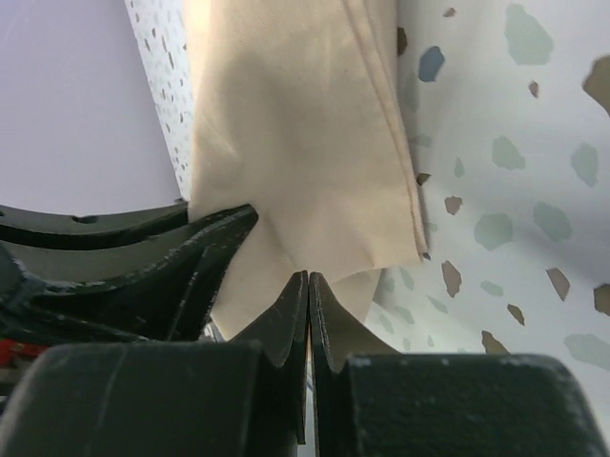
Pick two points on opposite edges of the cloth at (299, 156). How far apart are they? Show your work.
Real size: about 9.7 cm
Endpoints: (191, 170), (407, 144)
Size in the image = sqrt((407 - 191)^2 + (170 - 144)^2) = 218 px
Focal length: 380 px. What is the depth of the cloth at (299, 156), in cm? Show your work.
Distance = focal length * real size / size in the image = 380 * 9.7 / 218 = 16.9 cm
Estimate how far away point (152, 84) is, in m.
0.604
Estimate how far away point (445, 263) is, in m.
0.194
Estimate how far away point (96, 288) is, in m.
0.117
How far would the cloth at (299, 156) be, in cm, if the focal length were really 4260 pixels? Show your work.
Distance = focal length * real size / size in the image = 4260 * 9.7 / 218 = 189.6 cm
